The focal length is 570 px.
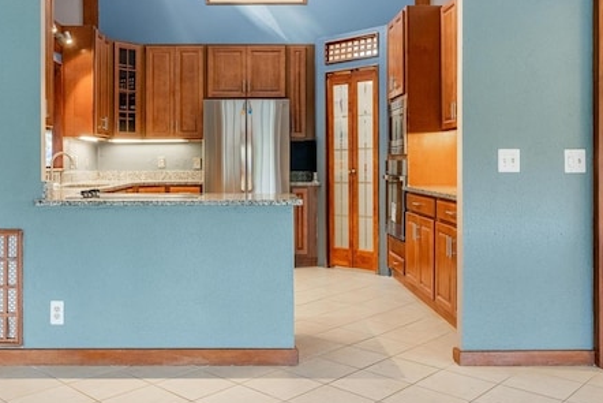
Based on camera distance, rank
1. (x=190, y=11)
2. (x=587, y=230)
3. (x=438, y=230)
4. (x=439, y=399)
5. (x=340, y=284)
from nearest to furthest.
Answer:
(x=439, y=399), (x=587, y=230), (x=438, y=230), (x=340, y=284), (x=190, y=11)

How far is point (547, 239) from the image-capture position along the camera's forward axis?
10.4ft

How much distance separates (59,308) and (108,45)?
11.5ft

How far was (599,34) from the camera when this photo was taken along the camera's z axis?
3.07m

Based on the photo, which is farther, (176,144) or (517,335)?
(176,144)

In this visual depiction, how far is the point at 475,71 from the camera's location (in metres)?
3.09

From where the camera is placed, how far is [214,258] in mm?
3021

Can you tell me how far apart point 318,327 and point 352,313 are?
44cm

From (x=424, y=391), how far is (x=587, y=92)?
1.79m

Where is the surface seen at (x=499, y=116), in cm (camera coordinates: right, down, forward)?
(106, -46, 312)

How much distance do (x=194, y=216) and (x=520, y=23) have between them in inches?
80.1

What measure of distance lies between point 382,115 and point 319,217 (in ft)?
4.17

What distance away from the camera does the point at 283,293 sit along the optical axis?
120 inches

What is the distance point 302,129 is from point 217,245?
327cm

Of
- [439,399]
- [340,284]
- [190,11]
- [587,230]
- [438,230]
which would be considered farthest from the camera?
[190,11]

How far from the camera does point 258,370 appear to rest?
297 cm

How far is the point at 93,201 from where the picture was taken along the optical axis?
292cm

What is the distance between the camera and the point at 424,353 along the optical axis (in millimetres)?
3355

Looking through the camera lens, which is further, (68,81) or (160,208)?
(68,81)

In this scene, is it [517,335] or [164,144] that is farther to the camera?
[164,144]

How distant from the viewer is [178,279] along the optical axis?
3009 mm

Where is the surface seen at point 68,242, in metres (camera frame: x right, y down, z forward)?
(-1.24, 0.22, 2.95)

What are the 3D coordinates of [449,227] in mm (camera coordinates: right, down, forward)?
(964, 165, 3830)
